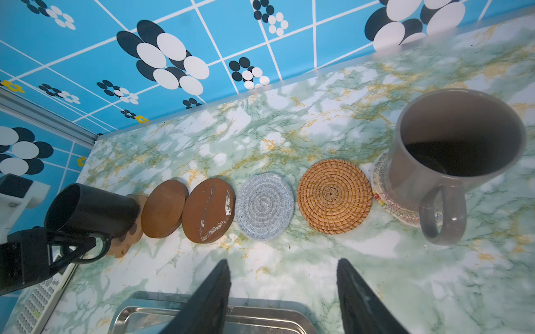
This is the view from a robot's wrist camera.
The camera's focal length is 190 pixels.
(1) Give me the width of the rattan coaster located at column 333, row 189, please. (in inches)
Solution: about 4.1 in
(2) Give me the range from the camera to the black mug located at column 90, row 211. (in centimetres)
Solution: about 32.0 cm
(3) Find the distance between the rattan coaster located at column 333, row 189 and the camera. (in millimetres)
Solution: about 278 mm
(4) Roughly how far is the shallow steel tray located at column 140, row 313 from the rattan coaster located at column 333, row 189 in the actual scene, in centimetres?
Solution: about 36.8 cm
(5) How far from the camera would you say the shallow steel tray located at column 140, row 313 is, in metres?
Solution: about 0.307 m
